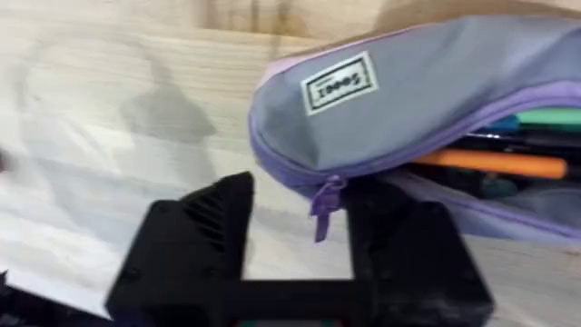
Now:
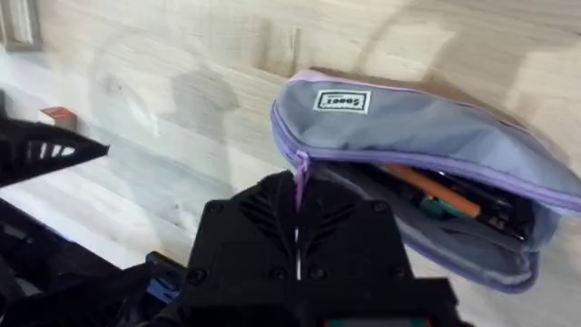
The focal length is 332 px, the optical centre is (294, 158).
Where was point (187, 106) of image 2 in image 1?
[127, 104]
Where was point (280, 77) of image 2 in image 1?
[241, 32]
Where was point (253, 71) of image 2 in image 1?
[201, 33]
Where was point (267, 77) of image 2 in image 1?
[222, 38]
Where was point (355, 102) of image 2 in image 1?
moved
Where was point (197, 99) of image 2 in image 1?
[137, 91]
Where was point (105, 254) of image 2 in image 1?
[83, 304]
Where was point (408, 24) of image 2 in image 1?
out of view
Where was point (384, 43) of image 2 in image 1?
out of view
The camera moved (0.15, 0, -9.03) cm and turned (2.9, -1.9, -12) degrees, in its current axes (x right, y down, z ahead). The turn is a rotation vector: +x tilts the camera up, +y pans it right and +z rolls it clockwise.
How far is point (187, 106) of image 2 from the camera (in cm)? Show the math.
Same point in image 1: (127, 104)
Lens distortion: small
Corrected for the turn = (127, 104) rotated by (-2.9, 1.9, 12) degrees = (155, 90)
Parallax in x = 155 - 187 = -32 px
Pixels from centre = 155 - 294 = -139 px
Depth = (focal length * move right - pixels from centre * move ahead) / parallax = (332 * 0.15 - (-139) * (-9.03)) / (-32) = (49.8 - 1255.17) / (-32) = -1205.37 / (-32) = 37.7 cm
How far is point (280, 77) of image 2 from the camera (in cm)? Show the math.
Same point in image 1: (241, 32)
Lens distortion: small
Corrected for the turn = (241, 32) rotated by (-2.9, 1.9, 12) degrees = (278, 44)
Parallax in y = 44 - 77 = -33 px
Pixels from centre = 44 - 158 = -114 px
Depth = (focal length * move down - pixels from centre * move ahead) / parallax = (332 * 0 - (-114) * (-9.03)) / (-33) = (0 - 1029.42) / (-33) = -1029.42 / (-33) = 31.2 cm
